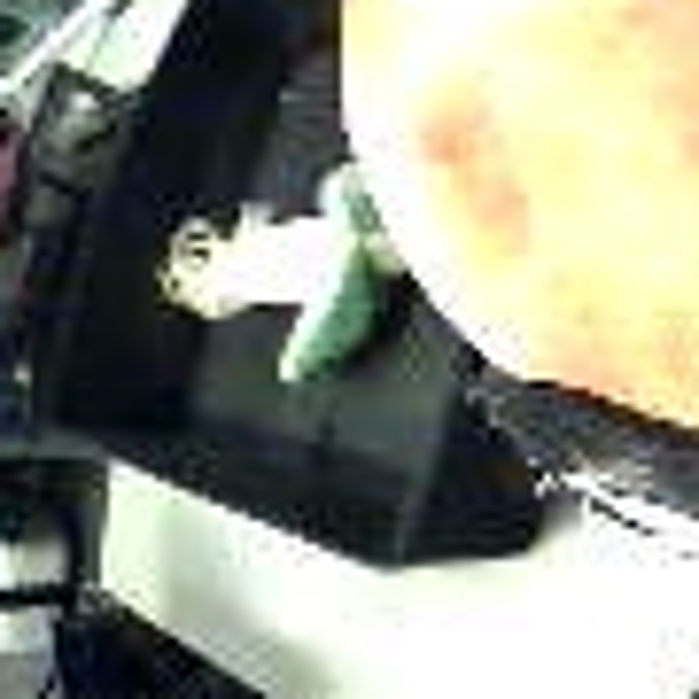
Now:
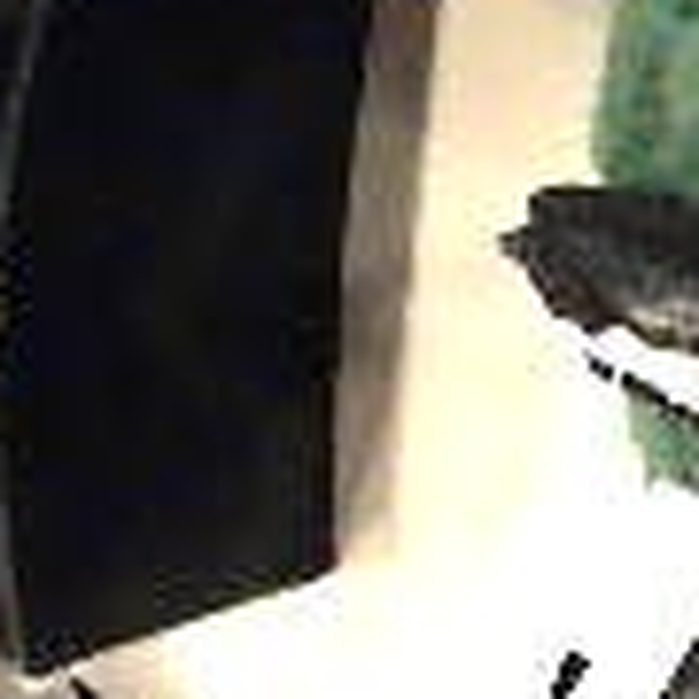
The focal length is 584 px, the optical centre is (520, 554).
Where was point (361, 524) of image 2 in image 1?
[563, 518]
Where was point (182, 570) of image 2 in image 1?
[479, 518]
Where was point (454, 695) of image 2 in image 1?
[614, 648]
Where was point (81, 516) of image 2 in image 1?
[459, 461]
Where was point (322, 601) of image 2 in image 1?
[509, 572]
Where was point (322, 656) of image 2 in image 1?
[496, 614]
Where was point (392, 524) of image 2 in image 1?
[591, 521]
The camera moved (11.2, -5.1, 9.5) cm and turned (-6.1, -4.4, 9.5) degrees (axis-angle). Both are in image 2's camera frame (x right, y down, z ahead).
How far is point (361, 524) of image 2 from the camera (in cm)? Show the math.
In image 1: (563, 518)
Lens distortion: small
With the camera's turn undone = (563, 518) rotated by (6.1, 4.4, -9.5) degrees = (597, 444)
Parallax in x = 597 − 361 = 236 px
Pixels from centre = 597 − 520 = 77 px
Depth = (focal length × move right − pixels from centre × move ahead) ÷ parallax = (584 × 11.2 − 77 × 9.5) ÷ 236 = (6540.8 − 731.5) ÷ 236 = 5809.3 ÷ 236 = 24.6 cm
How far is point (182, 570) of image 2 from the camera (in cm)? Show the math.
In image 1: (479, 518)
Lens distortion: too large to triangulate
Depth ≈ 18.4 cm
